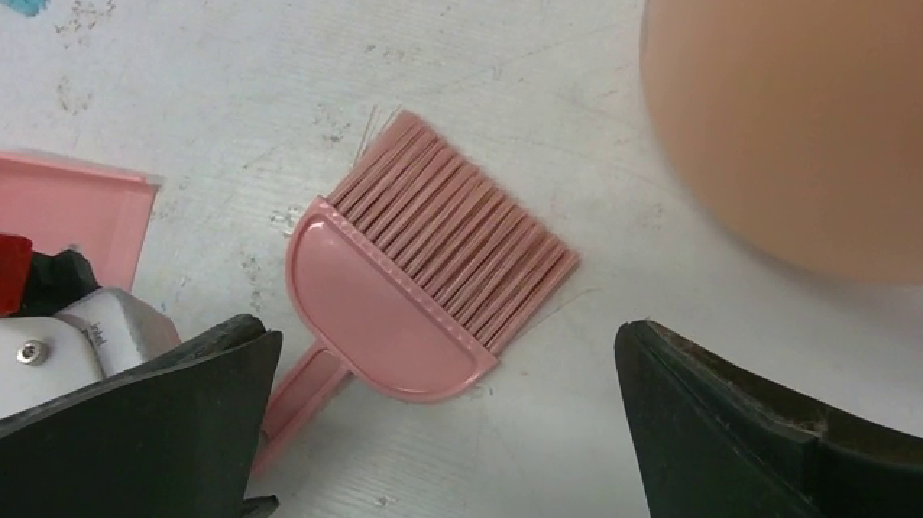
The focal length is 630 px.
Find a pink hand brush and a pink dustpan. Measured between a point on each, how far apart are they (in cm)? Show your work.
Pink hand brush: at (423, 265), depth ≈ 31.5 cm
Pink dustpan: at (65, 203), depth ≈ 34.1 cm
Offset across the image ≈ 20.0 cm
Depth offset = 34.1 - 31.5 = 2.6 cm
Distance = √(offset across the image² + depth offset²) = √(20.0² + 2.6²) = 20.2 cm
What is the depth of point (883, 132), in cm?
14.9
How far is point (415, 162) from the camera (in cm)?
32.3
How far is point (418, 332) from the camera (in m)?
0.310
